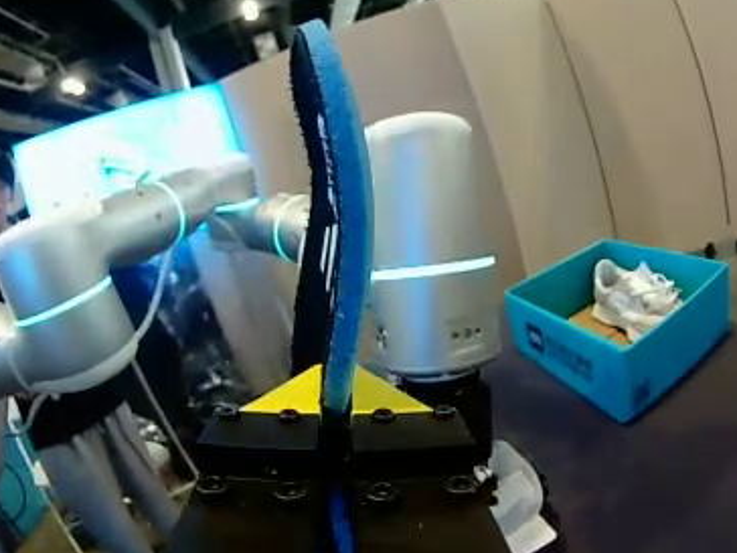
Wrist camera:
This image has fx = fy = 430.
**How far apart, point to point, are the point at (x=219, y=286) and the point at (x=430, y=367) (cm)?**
~206.7 cm

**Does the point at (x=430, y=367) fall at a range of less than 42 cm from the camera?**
yes

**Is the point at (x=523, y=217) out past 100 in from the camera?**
no

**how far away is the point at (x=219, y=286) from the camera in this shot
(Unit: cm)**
~218.3 cm

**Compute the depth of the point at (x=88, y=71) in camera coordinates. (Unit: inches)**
~174.8 in

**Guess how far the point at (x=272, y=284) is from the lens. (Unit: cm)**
~213.5 cm

